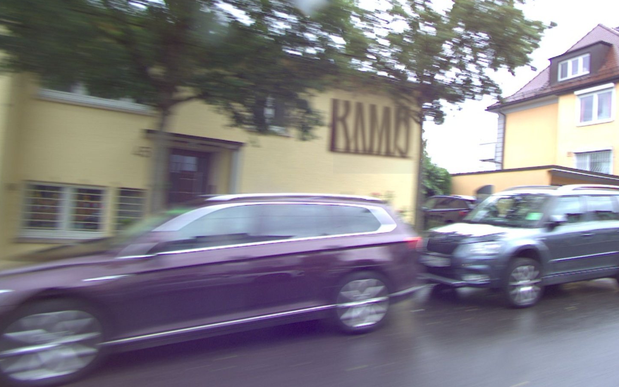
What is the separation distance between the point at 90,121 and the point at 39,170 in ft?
4.79

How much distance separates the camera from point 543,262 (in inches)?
224

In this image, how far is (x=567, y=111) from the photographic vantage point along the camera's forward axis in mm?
20905

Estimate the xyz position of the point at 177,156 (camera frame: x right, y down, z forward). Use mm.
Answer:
(-3287, -901, 10887)

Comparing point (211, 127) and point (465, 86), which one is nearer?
point (465, 86)

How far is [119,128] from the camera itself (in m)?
10.3

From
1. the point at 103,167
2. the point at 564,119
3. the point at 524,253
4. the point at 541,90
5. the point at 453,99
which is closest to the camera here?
the point at 524,253

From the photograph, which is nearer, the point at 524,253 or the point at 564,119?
the point at 524,253

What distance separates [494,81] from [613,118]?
44.8 ft

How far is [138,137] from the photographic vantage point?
10491 mm

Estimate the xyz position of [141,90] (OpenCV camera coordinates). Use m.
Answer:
(-2.57, -1.53, 6.68)

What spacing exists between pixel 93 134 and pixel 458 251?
8518mm

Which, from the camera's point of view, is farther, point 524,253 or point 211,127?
point 211,127

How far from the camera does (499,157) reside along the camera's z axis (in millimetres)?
26198

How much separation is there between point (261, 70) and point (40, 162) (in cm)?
591

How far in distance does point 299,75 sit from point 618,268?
6.35 m

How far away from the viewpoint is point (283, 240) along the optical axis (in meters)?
4.09

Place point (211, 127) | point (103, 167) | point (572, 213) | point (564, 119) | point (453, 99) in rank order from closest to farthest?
point (572, 213), point (453, 99), point (103, 167), point (211, 127), point (564, 119)

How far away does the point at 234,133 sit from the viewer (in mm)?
11377

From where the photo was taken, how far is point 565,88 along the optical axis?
827 inches

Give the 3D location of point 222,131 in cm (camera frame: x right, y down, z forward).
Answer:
(-225, -156, 1124)

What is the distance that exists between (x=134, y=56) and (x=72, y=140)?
175 inches

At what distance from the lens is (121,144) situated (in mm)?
10372
